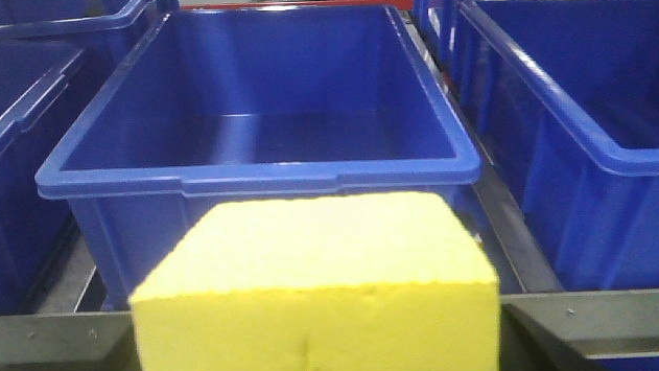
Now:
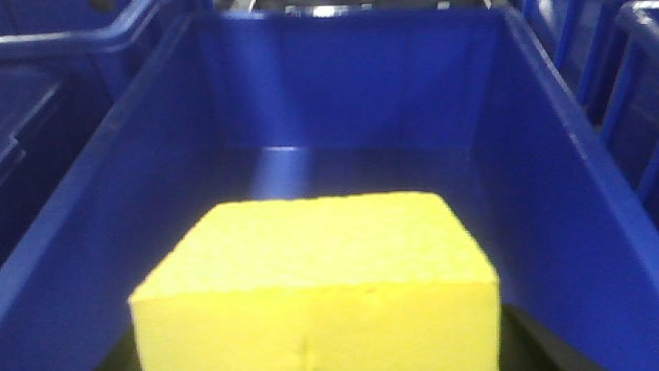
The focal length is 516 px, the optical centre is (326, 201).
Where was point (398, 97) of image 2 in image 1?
[320, 71]
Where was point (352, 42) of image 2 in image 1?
[284, 30]
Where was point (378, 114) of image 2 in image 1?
[307, 84]
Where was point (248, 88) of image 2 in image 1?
[211, 66]
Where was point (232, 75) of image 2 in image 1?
[199, 57]
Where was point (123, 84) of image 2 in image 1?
[125, 52]
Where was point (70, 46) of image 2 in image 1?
[89, 26]
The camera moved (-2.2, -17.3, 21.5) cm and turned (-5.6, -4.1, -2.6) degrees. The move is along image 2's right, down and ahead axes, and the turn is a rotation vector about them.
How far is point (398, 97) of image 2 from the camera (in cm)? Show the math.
Match in image 1: (320, 71)
Lens distortion: small
With the camera's turn undone = (320, 71) rotated by (5.6, 4.1, 2.6) degrees = (365, 16)
Parallax in y = 16 - 97 = -81 px
Pixels from centre = 16 - 201 = -185 px
Depth = (focal length * move down - pixels from centre * move ahead) / parallax = (516 * (-17.3) - (-185) * 21.5) / (-81) = (-8926.8 - (-3977.5)) / (-81) = -4949.3 / (-81) = 61.1 cm
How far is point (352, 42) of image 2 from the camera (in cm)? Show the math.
Match in image 1: (284, 30)
Lens distortion: small
With the camera's turn undone = (284, 30) rotated by (5.6, 4.1, 2.6) degrees = (329, -28)
Parallax in y = -28 - 42 = -70 px
Pixels from centre = -28 - 201 = -229 px
Depth = (focal length * move down - pixels from centre * move ahead) / parallax = (516 * (-17.3) - (-229) * 21.5) / (-70) = (-8926.8 - (-4923.5)) / (-70) = -4003.3 / (-70) = 57.2 cm
